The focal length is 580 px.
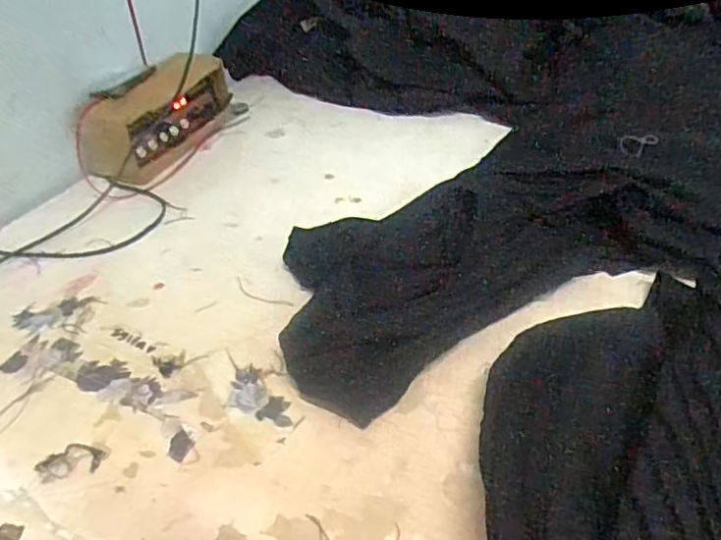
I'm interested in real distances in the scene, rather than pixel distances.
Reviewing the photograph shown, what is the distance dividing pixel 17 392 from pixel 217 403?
15.2 cm

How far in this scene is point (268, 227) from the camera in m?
0.558

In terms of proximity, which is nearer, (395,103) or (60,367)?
(60,367)

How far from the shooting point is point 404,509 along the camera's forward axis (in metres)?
0.338

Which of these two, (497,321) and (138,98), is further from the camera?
(138,98)

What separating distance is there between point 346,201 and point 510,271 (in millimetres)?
200

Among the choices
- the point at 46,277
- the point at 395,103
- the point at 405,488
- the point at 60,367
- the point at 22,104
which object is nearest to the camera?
the point at 405,488

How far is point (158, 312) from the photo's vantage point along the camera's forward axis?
482 millimetres

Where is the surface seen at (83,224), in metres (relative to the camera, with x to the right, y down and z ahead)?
(-0.277, -0.046, 0.577)

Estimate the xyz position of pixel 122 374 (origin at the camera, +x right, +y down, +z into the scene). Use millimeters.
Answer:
(-178, 78, 430)

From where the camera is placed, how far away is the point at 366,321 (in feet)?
1.363

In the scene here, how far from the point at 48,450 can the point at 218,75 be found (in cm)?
48.3

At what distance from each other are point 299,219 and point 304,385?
207mm

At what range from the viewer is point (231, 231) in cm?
55.7

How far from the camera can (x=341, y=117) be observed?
741mm

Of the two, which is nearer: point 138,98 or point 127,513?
point 127,513

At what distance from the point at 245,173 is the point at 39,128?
21.4 centimetres

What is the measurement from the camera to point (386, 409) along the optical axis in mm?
393

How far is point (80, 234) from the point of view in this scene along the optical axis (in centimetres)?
56.7

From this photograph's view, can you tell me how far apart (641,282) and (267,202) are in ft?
1.166

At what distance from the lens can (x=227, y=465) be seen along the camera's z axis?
370mm

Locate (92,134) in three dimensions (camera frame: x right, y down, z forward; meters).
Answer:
(-0.276, -0.140, 0.593)

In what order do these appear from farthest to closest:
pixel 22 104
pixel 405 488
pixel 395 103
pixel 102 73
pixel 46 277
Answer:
pixel 395 103
pixel 102 73
pixel 22 104
pixel 46 277
pixel 405 488
